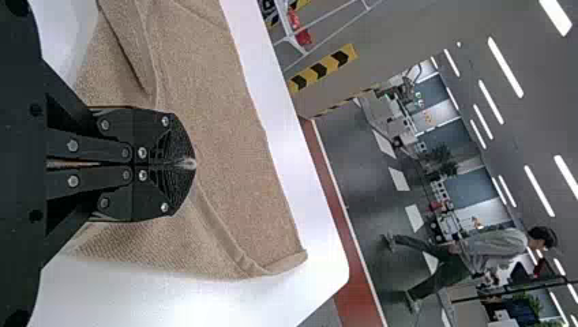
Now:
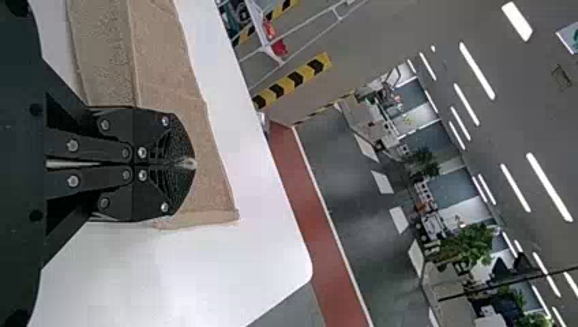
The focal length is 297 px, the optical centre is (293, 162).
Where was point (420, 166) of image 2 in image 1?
[437, 165]
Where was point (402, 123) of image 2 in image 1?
[422, 120]
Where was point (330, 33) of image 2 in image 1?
[357, 24]
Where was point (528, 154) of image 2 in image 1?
[556, 156]
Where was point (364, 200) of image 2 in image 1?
[380, 197]
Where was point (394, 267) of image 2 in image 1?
[409, 267]
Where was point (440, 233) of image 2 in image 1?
[456, 234]
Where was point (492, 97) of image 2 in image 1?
[520, 95]
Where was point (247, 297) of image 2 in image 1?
[291, 302]
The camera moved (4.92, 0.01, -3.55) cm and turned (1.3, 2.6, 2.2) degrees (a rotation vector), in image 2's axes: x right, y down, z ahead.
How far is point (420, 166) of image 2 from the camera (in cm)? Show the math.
Match in image 1: (437, 165)
Lens distortion: small
Without the rotation = (437, 165) rotated by (-1.3, -2.6, -2.2) degrees = (421, 166)
Disparity in x = 421 - 420 = 1 px, too small to triangulate
Depth ~ 1310.2 cm
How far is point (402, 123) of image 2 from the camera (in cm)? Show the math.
Match in image 1: (422, 120)
Lens distortion: small
Without the rotation = (422, 120) rotated by (-1.3, -2.6, -2.2) degrees = (404, 123)
Disparity in x = 404 - 402 = 2 px, too small to triangulate
Depth ~ 1258.6 cm
